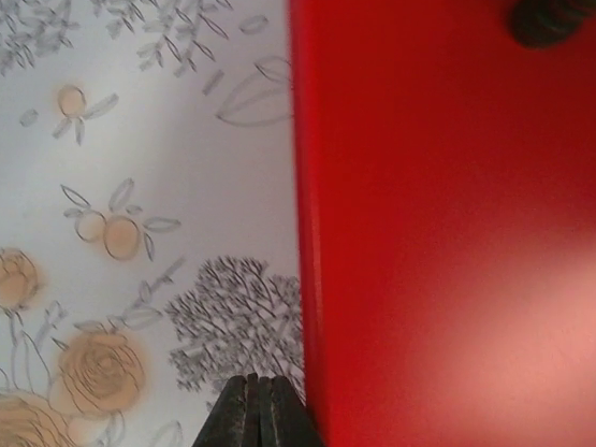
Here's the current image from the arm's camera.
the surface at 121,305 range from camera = 0.134 meters
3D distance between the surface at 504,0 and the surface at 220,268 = 0.099 meters
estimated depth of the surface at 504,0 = 0.119 meters
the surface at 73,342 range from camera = 0.136 meters
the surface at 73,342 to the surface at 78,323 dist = 0.006 meters
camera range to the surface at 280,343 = 0.134 meters
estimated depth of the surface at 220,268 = 0.133 meters
